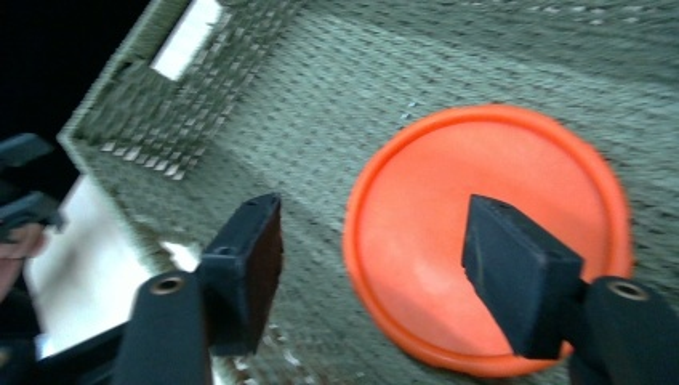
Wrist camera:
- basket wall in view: Yes.
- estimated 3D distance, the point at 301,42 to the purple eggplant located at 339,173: Purple eggplant not visible.
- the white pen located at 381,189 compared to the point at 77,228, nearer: Not in this picture.
